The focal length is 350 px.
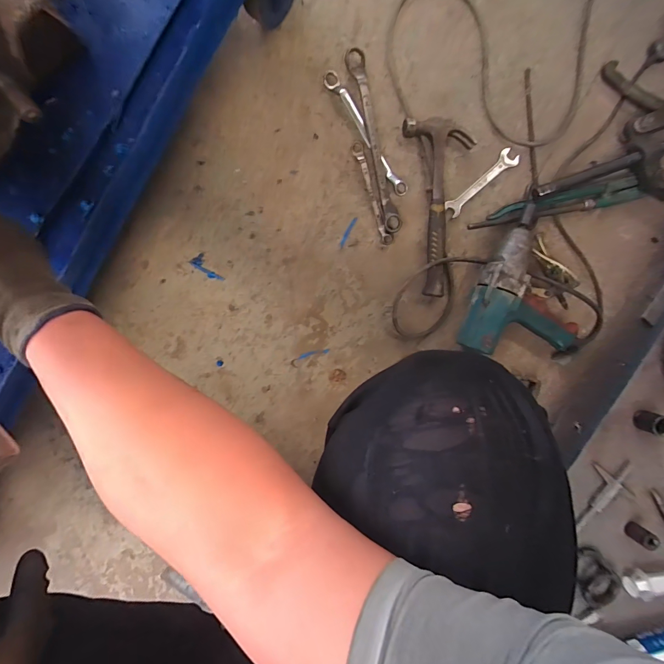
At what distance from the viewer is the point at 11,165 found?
396mm

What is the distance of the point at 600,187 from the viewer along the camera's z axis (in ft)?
2.16

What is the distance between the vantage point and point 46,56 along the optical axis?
38.9cm

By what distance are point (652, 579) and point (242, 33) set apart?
3.940ft

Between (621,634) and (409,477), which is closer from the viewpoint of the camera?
(409,477)

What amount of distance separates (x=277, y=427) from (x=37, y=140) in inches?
21.39

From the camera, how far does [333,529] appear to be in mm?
225

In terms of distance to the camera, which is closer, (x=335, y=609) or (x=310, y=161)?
(x=335, y=609)

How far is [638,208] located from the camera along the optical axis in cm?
66.1

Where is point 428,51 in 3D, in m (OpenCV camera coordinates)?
(0.176, -0.510, 0.630)

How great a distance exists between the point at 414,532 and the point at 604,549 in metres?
0.67

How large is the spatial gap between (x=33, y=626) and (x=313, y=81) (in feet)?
2.66

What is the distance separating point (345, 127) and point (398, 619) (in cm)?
69.4

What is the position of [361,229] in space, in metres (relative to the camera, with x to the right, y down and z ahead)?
(0.055, -0.192, 0.651)

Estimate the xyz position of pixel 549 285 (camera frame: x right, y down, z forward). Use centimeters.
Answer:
(41.1, -8.9, 65.4)

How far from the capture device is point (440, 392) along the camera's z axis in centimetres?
21.5

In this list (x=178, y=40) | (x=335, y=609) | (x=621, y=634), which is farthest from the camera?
(x=621, y=634)

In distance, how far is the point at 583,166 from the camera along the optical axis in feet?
2.15

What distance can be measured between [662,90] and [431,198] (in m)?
0.48

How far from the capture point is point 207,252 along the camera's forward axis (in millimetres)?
641

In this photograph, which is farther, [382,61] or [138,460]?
[382,61]

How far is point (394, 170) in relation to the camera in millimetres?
657

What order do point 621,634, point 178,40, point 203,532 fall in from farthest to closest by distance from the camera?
point 621,634 > point 178,40 > point 203,532
